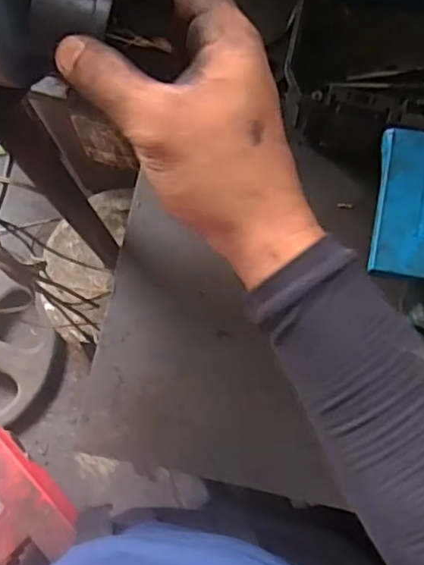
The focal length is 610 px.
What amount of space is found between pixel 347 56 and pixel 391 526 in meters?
0.595

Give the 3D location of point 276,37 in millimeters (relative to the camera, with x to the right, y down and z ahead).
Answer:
(76, -289, 737)

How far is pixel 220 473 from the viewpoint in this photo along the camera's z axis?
0.652m

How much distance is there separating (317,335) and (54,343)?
3.944 feet

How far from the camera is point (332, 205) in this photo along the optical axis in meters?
0.690

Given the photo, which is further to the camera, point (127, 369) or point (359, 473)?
point (127, 369)

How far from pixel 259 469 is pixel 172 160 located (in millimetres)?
467

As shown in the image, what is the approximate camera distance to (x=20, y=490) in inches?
47.15

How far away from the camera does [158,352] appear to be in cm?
67.2

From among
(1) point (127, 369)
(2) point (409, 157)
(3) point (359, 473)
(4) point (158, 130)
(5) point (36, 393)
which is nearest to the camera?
(4) point (158, 130)

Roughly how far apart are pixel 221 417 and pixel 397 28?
497mm

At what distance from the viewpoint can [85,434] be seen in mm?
663

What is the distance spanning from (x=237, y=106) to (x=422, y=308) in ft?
1.292

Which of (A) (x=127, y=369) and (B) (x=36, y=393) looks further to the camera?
(B) (x=36, y=393)

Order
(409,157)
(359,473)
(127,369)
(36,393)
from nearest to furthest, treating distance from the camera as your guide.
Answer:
(359,473) < (409,157) < (127,369) < (36,393)

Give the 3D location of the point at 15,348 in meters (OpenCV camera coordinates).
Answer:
(-0.465, 0.158, 1.414)

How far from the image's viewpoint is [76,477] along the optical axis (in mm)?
1403

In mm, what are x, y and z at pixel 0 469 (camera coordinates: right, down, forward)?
(-431, 380, 1201)

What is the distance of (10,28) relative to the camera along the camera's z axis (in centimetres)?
30.7

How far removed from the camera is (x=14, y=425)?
4.615 feet

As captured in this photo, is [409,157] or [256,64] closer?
[256,64]

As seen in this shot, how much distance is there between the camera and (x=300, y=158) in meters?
0.689

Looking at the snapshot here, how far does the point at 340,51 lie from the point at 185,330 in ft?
1.257
